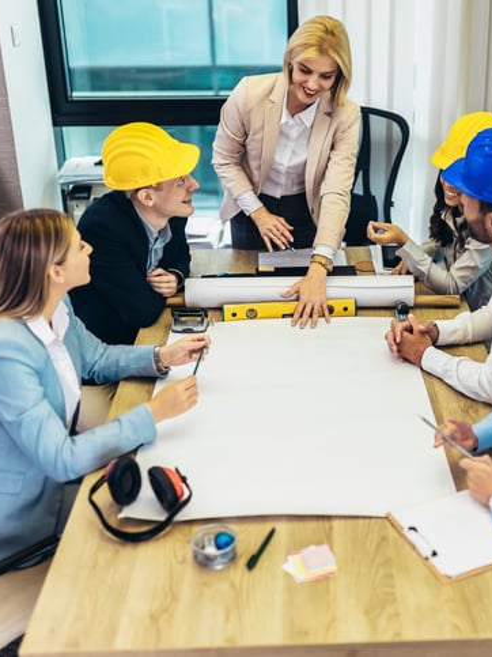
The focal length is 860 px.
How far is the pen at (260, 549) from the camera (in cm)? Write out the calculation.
Edge pixels: (274, 527), (247, 570)
True size parallel to the image plane ≈ 8.1 cm
Size in the image = √((274 - 247)² + (570 - 527)²) = 51 px
Distance from the camera = focal length × true size / size in the image = 860 × 8.1 / 51 = 136.6 cm
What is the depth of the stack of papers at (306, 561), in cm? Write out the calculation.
Edge pixels: (283, 570), (334, 556)
True size parallel to the image plane ≈ 8.4 cm
Size in the image = √((334 - 283)² + (570 - 556)²) = 53 px
Distance from the camera = focal length × true size / size in the image = 860 × 8.4 / 53 = 136.3 cm
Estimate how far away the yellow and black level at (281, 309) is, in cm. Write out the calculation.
Edge pixels: (222, 312), (357, 307)
True size parallel to the image plane ≈ 36.6 cm
Size in the image = √((357 - 222)² + (312 - 307)²) = 135 px
Distance from the camera = focal length × true size / size in the image = 860 × 36.6 / 135 = 233.2 cm
